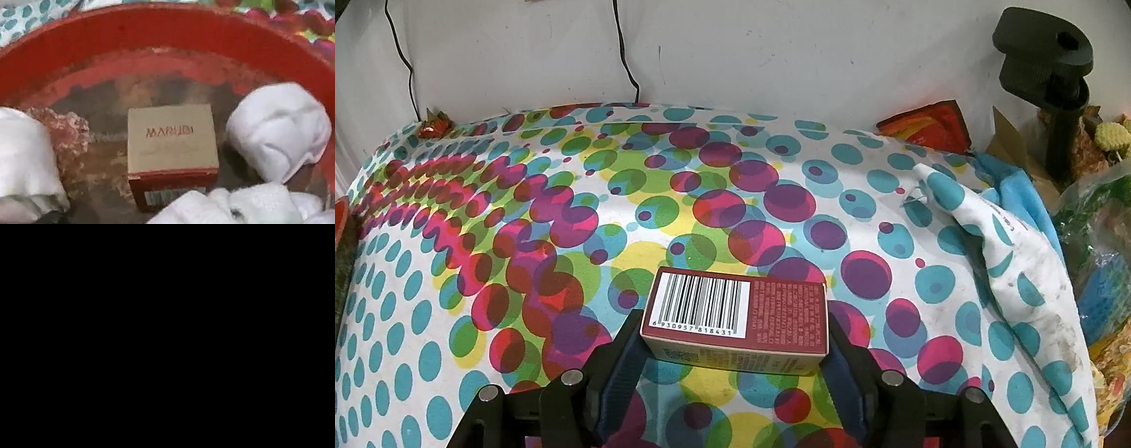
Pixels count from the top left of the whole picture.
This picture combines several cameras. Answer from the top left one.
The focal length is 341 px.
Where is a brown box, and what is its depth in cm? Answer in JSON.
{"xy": [172, 145], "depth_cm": 16.5}
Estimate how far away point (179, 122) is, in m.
0.172
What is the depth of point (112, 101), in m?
0.229
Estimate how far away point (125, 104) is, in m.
0.229
